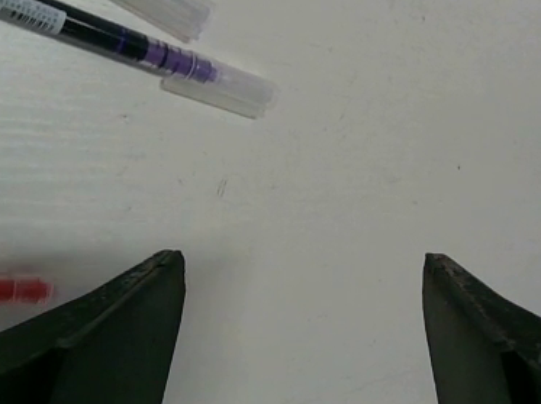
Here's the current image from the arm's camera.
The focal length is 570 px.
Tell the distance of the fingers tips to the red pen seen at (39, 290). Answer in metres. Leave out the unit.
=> 0.092
